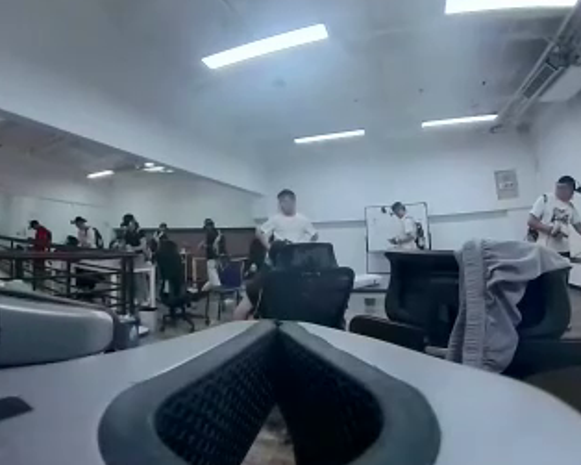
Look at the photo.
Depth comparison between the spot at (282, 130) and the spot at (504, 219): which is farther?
the spot at (282, 130)
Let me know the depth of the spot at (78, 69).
8.1 ft
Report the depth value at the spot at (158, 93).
12.1 ft
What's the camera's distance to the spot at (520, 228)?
15.1 ft
